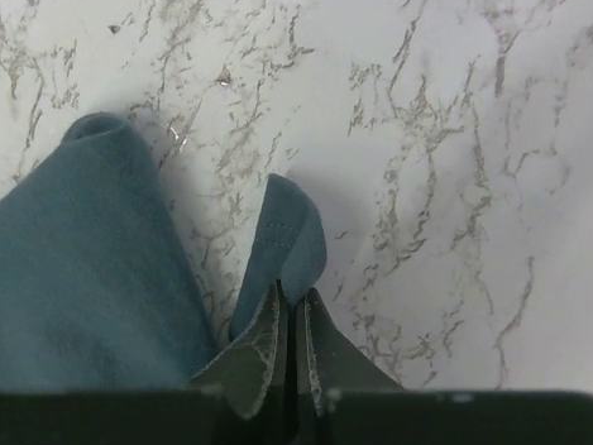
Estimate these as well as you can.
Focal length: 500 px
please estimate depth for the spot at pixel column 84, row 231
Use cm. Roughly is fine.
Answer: 15 centimetres
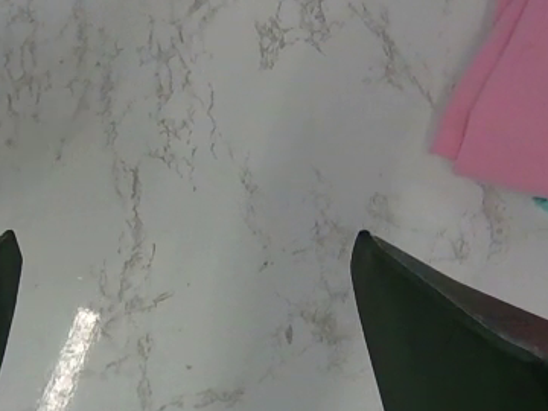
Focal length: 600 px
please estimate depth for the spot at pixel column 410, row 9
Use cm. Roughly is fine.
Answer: 52 centimetres
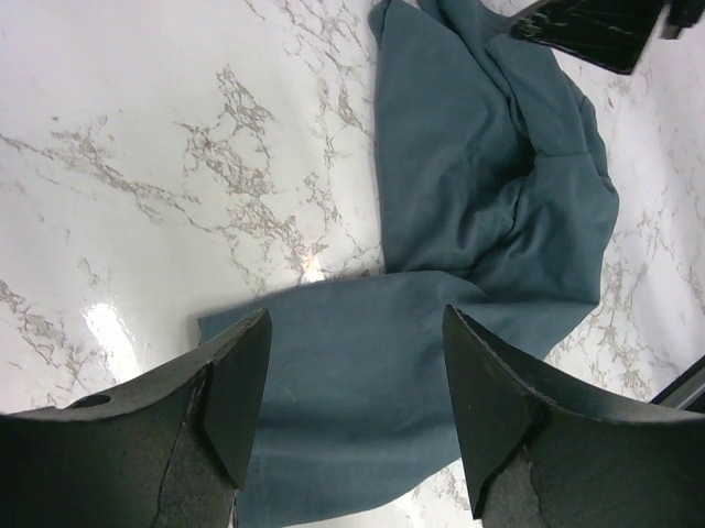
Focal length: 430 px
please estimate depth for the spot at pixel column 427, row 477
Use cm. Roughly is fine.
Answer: 39 centimetres
